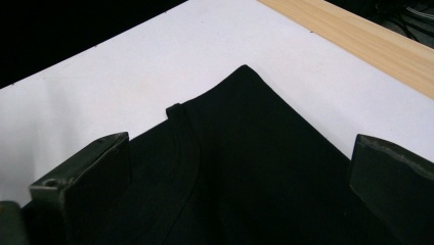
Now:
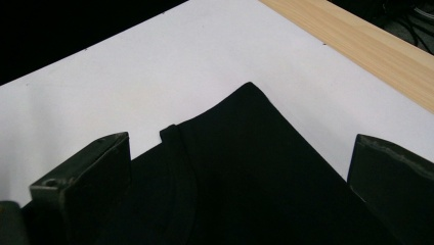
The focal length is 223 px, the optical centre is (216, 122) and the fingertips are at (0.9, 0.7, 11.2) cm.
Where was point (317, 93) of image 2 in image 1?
[306, 73]
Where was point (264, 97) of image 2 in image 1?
[258, 77]
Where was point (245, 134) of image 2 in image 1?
[242, 108]
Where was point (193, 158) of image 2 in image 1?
[196, 130]
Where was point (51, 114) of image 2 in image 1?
[67, 102]
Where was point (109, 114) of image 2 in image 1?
[119, 100]
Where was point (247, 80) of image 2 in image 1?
[243, 63]
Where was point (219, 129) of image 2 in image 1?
[219, 105]
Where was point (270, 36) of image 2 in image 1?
[263, 27]
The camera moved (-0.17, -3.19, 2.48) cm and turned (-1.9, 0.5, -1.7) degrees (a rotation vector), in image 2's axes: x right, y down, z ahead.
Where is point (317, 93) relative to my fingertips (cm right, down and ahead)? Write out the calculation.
Same point in image 1: (306, 73)
Lens distortion: small
Without the rotation = (306, 73) rotated by (1.9, -0.5, 1.7) degrees = (306, 68)
Parallax in y = 68 − 93 = -25 px
Pixels from centre = 68 − 122 = -54 px
Depth = (focal length × move down − pixels from centre × move ahead) ÷ parallax = (223 × (-3.19) − (-54) × 2.48) ÷ (-25) = (-711.37 − (-133.92)) ÷ (-25) = -577.45 ÷ (-25) = 23.1 cm
Right of the camera = (x − centre x) × depth ÷ focal length = (317 − 216) × 23.1 ÷ 223 = 10.5 cm
Down from the camera = (y − centre y) × depth ÷ focal length = (93 − 122) × 23.1 ÷ 223 = -3.0 cm
From the fingertips = (right, down, depth) − fingertips = (10.5, -3.0, 23.1) − (0.9, 0.7, 11.2) = (9.6, -3.7, 11.9) cm
Between the fingers? no
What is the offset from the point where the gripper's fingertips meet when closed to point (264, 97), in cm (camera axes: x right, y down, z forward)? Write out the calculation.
Same point in image 1: (258, 77)
Lens distortion: small
Without the rotation = (258, 77) rotated by (1.9, -0.5, 1.7) degrees = (258, 71)
Parallax in y = 71 − 97 = -26 px
Pixels from centre = 71 − 122 = -51 px
Depth = (focal length × move down − pixels from centre × move ahead) ÷ parallax = (223 × (-3.19) − (-51) × 2.48) ÷ (-26) = (-711.37 − (-126.48)) ÷ (-26) = -584.89 ÷ (-26) = 22.5 cm
Right of the camera = (x − centre x) × depth ÷ focal length = (264 − 216) × 22.5 ÷ 223 = 4.8 cm
Down from the camera = (y − centre y) × depth ÷ focal length = (97 − 122) × 22.5 ÷ 223 = -2.5 cm
From the fingertips = (right, down, depth) − fingertips = (4.8, -2.5, 22.5) − (0.9, 0.7, 11.2) = (3.9, -3.2, 11.3) cm
Between the fingers? no
